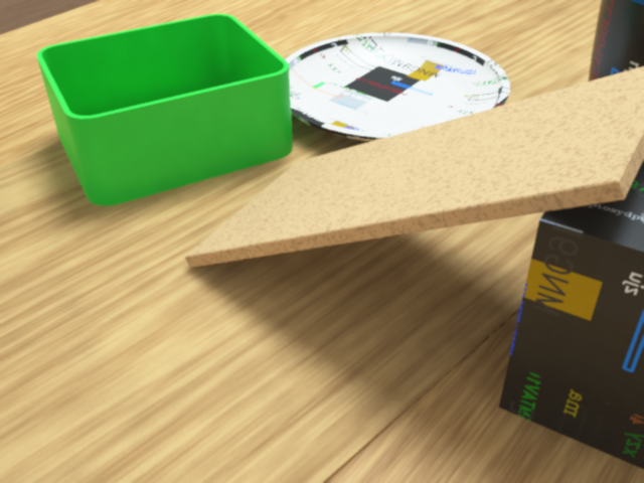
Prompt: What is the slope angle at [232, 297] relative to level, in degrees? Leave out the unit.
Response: 0

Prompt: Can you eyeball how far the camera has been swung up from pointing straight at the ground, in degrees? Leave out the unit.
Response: 52

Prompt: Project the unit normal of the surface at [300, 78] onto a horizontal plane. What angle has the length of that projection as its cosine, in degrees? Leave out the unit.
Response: 63

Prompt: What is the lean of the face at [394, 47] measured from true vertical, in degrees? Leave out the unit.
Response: 58

